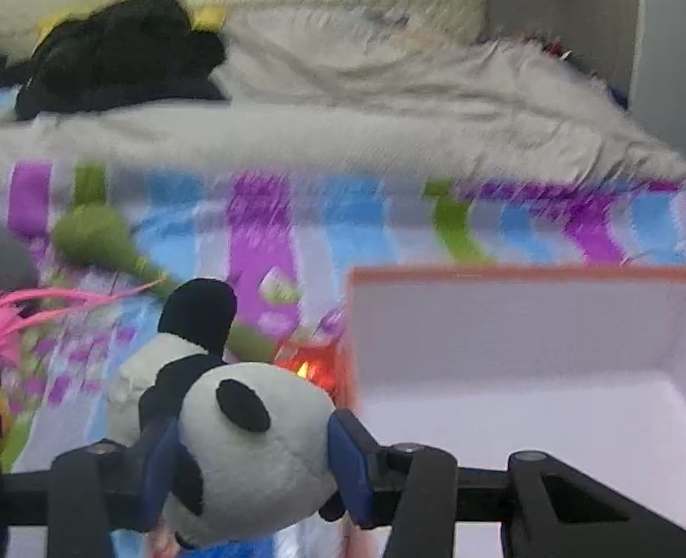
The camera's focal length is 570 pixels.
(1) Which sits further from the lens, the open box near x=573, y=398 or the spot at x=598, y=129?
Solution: spot at x=598, y=129
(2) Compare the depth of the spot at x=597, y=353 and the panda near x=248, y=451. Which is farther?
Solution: spot at x=597, y=353
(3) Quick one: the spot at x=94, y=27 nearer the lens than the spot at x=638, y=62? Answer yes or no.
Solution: Yes
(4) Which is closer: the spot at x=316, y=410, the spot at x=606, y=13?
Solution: spot at x=316, y=410
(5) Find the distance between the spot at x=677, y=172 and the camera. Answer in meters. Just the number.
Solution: 0.891
